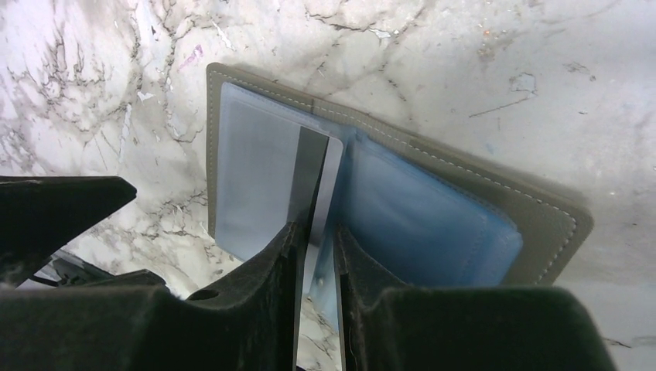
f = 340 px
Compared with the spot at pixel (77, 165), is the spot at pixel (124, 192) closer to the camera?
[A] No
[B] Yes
[B] Yes
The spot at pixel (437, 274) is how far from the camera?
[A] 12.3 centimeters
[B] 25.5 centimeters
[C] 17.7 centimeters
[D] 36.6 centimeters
[A] 12.3 centimeters
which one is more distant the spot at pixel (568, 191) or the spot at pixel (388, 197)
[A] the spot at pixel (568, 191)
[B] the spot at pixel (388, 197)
[B] the spot at pixel (388, 197)
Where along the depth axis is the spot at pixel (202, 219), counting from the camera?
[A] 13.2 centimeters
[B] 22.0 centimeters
[B] 22.0 centimeters
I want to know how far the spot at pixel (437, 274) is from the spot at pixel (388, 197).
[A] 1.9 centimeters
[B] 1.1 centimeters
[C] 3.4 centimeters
[C] 3.4 centimeters
